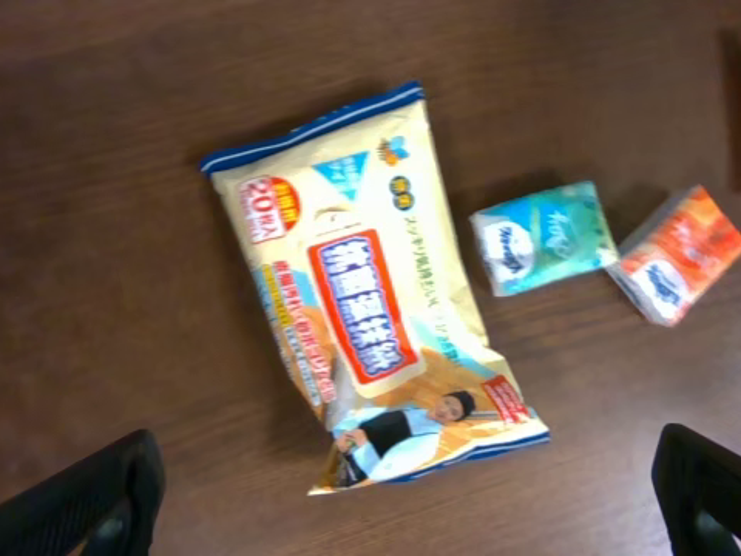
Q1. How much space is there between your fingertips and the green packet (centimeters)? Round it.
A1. That's about 23 cm.

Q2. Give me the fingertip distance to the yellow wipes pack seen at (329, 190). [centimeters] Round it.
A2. approx 21 cm

